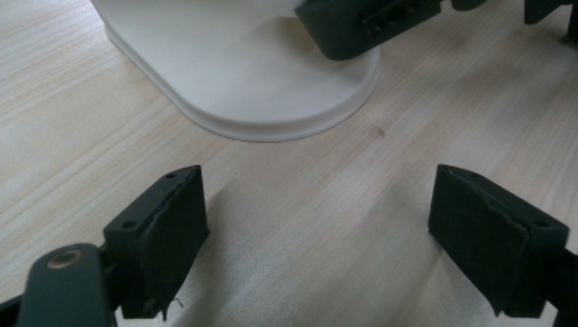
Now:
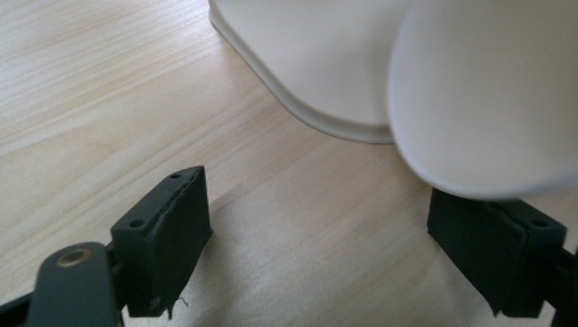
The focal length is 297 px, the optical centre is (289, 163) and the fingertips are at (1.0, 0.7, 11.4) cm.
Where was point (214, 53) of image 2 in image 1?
[113, 67]
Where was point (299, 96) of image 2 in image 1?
[199, 106]
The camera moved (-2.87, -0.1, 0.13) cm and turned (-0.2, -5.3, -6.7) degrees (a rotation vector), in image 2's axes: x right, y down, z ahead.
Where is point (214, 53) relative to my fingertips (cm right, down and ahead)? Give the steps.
Same point in image 1: (113, 67)
Lens distortion: small
With the camera's turn undone = (113, 67) rotated by (0.2, 5.3, 6.7) degrees = (160, 53)
Disparity in x = 160 − 214 = -54 px
Pixels from centre = 160 − 289 = -129 px
Depth = (focal length × move right − pixels from centre × move ahead) ÷ disparity = (297 × (-2.87) − (-129) × 0.13) ÷ (-54) = (-852.39 − (-16.77)) ÷ (-54) = -835.62 ÷ (-54) = 15.5 cm
Right of the camera = (x − centre x) × depth ÷ focal length = (214 − 289) × 15.5 ÷ 297 = -3.9 cm
Down from the camera = (y − centre y) × depth ÷ focal length = (53 − 163) × 15.5 ÷ 297 = -5.7 cm
Offset = (right, down, depth) − fingertips = (-3.9, -5.7, 15.5) − (1.0, 0.7, 11.4) = (-4.9, -6.4, 4.1) cm
Would the fingertips close on that exact spot? no
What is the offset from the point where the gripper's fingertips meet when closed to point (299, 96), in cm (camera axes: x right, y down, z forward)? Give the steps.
Same point in image 1: (199, 106)
Lens distortion: small
With the camera's turn undone = (199, 106) rotated by (0.2, 5.3, 6.7) degrees = (235, 98)
Disparity in x = 235 − 299 = -64 px
Pixels from centre = 235 − 289 = -54 px
Depth = (focal length × move right − pixels from centre × move ahead) ÷ disparity = (297 × (-2.87) − (-54) × 0.13) ÷ (-64) = (-852.39 − (-7.02)) ÷ (-64) = -845.37 ÷ (-64) = 13.2 cm
Right of the camera = (x − centre x) × depth ÷ focal length = (299 − 289) × 13.2 ÷ 297 = 0.4 cm
Down from the camera = (y − centre y) × depth ÷ focal length = (96 − 163) × 13.2 ÷ 297 = -3.0 cm
Offset = (right, down, depth) − fingertips = (0.4, -3.0, 13.2) − (1.0, 0.7, 11.4) = (-0.6, -3.7, 1.8) cm
Would the fingertips close on that exact spot? no
